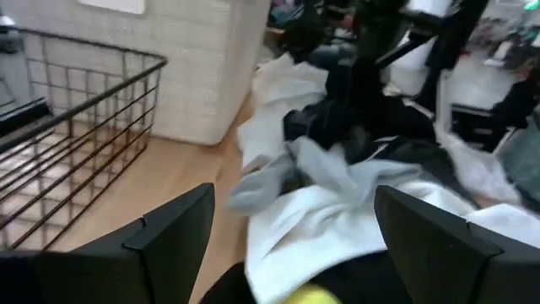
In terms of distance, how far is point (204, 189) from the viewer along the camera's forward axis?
98 mm

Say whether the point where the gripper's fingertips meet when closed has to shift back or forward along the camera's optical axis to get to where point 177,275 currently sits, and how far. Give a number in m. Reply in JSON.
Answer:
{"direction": "back", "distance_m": 0.035}

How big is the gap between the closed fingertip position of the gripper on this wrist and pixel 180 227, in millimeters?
50

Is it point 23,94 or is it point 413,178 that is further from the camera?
point 23,94

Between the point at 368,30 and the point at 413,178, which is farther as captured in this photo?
the point at 368,30

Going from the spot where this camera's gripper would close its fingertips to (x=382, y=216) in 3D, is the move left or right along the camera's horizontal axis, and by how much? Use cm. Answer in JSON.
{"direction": "right", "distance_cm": 3.1}

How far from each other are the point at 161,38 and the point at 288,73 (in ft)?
0.821

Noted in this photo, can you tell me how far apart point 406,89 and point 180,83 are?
713 mm

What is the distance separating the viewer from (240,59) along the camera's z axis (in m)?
0.397

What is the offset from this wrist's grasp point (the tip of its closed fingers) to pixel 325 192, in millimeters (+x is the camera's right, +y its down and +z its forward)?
(38, 15, 137)

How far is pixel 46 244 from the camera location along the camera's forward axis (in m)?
0.233

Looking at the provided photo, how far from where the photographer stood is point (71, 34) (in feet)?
1.094

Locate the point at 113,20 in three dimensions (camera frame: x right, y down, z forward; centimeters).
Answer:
(-18.6, -15.6, 31.7)

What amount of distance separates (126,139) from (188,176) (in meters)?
0.109

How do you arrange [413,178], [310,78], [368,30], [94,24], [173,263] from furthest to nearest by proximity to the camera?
[310,78] > [368,30] > [94,24] > [413,178] > [173,263]

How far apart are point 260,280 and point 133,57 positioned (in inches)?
12.10

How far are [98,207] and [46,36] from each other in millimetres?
236

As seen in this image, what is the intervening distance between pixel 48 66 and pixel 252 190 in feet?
1.088

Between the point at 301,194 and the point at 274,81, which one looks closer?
the point at 301,194

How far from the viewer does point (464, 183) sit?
1.365 feet

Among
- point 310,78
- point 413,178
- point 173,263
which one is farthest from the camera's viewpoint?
point 310,78

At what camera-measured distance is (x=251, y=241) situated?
234 mm

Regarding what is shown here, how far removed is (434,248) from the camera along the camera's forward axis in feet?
0.243

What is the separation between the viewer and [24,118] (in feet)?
1.245

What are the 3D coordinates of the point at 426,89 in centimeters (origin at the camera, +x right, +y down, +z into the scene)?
(43.1, -18.1, 75.6)

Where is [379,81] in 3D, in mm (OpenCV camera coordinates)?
(175, -118, 444)

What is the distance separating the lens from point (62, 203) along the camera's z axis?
0.267 meters
